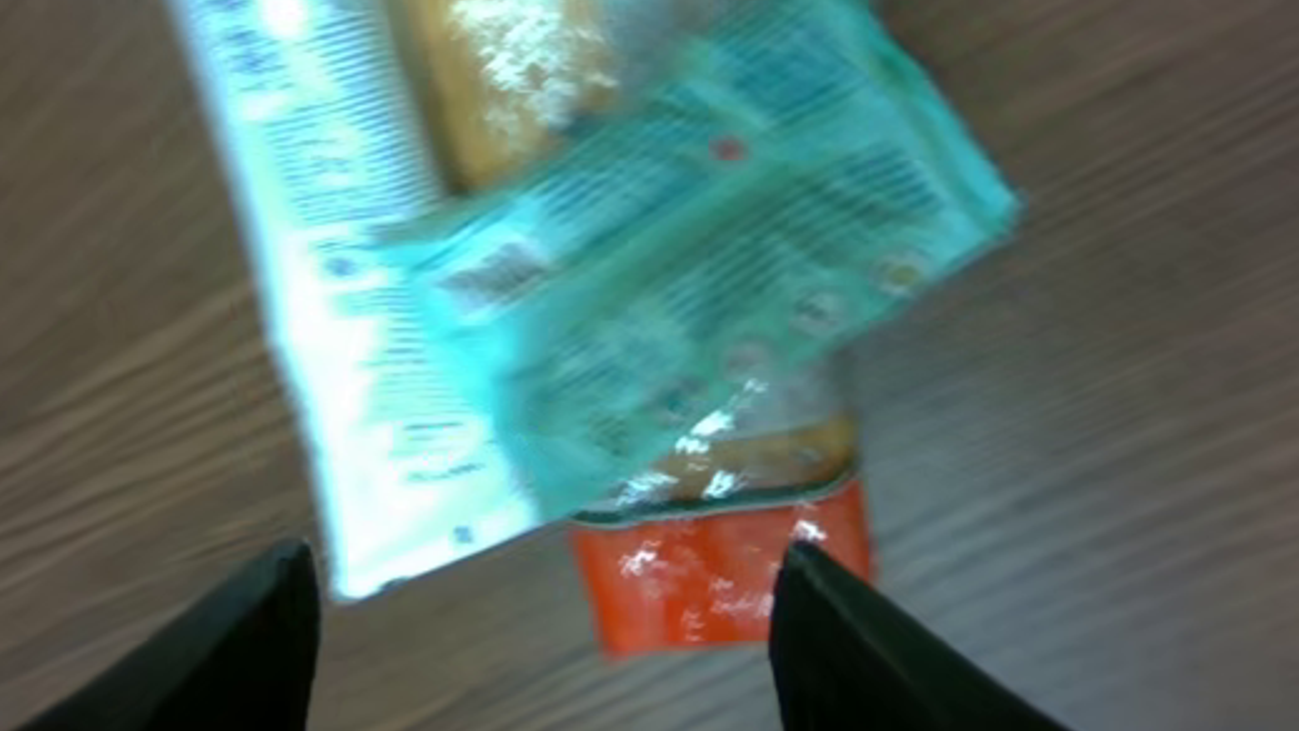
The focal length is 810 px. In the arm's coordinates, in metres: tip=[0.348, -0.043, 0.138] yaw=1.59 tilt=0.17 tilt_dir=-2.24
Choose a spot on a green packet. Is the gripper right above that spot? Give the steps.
Green packet: at (639, 281)
Going straight down, the gripper lands at: (595, 316)
Offset right in the image ≈ 0.009 m
Offset up in the image ≈ 0.009 m
Image right, in the arm's axes = (cos(yaw), sin(yaw)) = (cos(1.59), sin(1.59)) = (-0.019, 1.000)
Image up, in the arm's axes = (-sin(yaw), cos(yaw)) = (-1.000, -0.019)
Move = offset right · image right + offset up · image up = 0.009 · (-0.019, 1.000) + 0.009 · (-1.000, -0.019) = (-0.009, 0.009) m
New position = tip + move = (0.348, -0.043) + (-0.009, 0.009) = (0.339, -0.034) m
Length of the move = √((-0.009)² + 0.009²) = 0.013 m
Lined up (within 0.02 m)? 0.013 < 0.02, so yes
